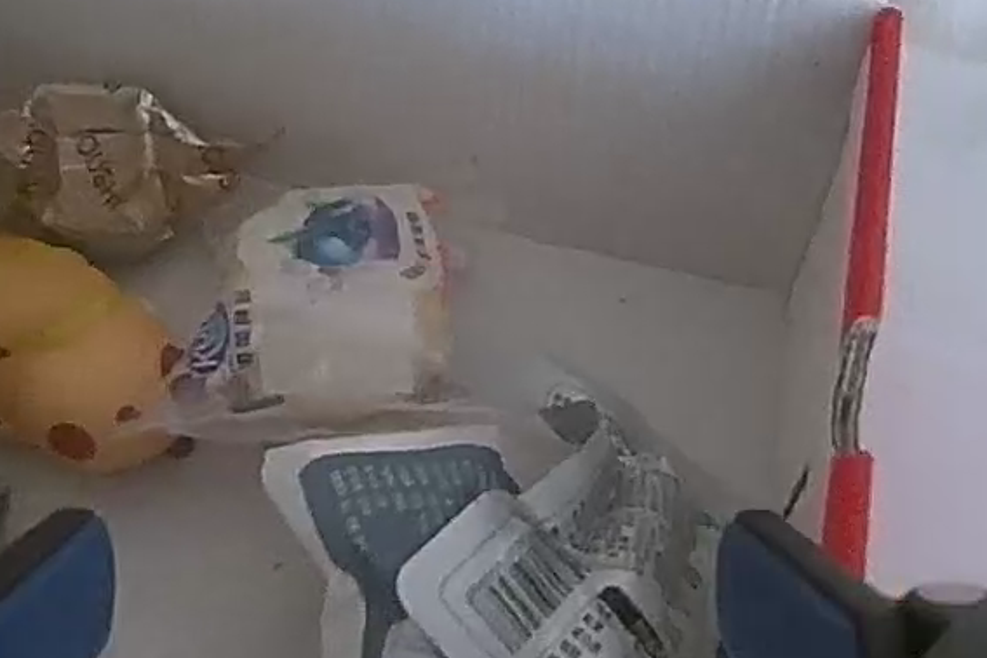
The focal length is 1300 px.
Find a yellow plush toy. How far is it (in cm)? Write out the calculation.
Pixel: (18, 333)
Opposite edges: (5, 436), (79, 258)
Span in the image = √((79 − 5)² + (436 − 258)²) = 193 px
Real span ≈ 4.6 cm
Depth = focal length × real span ÷ span in the image = 1300 × 4.6 ÷ 193 = 31.0 cm
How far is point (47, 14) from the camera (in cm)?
34.4
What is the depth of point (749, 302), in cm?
34.9
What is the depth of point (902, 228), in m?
0.372
